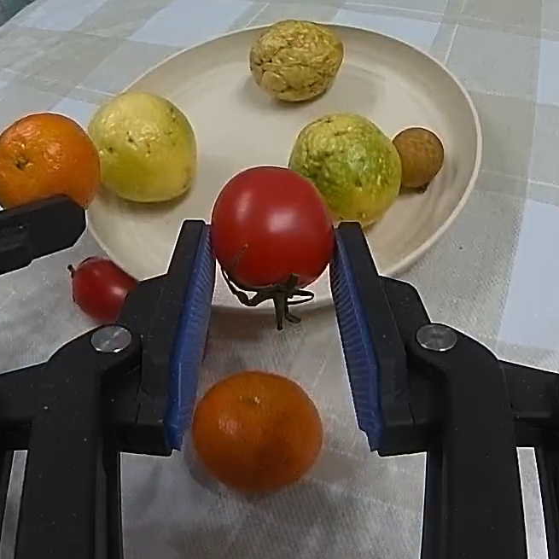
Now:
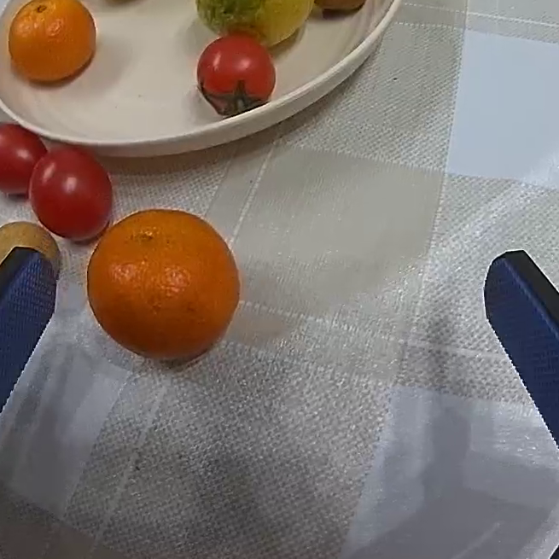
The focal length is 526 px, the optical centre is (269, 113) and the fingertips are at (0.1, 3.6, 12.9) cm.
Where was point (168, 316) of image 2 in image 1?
[266, 463]
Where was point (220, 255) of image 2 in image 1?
[310, 414]
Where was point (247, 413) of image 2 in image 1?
[316, 535]
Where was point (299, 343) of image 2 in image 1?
[363, 481]
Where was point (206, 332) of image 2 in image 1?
[291, 473]
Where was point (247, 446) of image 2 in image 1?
out of view
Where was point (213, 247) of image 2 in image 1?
[305, 408]
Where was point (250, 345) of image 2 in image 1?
[323, 480]
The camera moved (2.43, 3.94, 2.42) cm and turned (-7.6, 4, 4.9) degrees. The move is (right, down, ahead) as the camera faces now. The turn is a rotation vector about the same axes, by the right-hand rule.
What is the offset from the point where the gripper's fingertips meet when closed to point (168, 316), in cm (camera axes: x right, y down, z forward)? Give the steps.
Same point in image 1: (266, 463)
Lens distortion: too large to triangulate
Depth by eye ≈ 13.0 cm
Right of the camera ≈ -2.7 cm
Down from the camera ≈ 5.4 cm
Offset = (right, down, depth) - fingertips = (-2.7, 5.4, 13.0) - (0.1, 3.6, 12.9) = (-2.8, 1.8, 0.1) cm
If I closed now, would that point be between the fingertips? maybe
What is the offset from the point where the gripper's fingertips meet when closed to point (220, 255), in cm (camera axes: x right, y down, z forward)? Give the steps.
Same point in image 1: (310, 414)
Lens distortion: too large to triangulate
Depth by eye ≈ 14.3 cm
Right of the camera ≈ -1.4 cm
Down from the camera ≈ 4.0 cm
Offset = (right, down, depth) - fingertips = (-1.4, 4.0, 14.3) - (0.1, 3.6, 12.9) = (-1.5, 0.4, 1.4) cm
If I closed now, would that point be between the fingertips? maybe
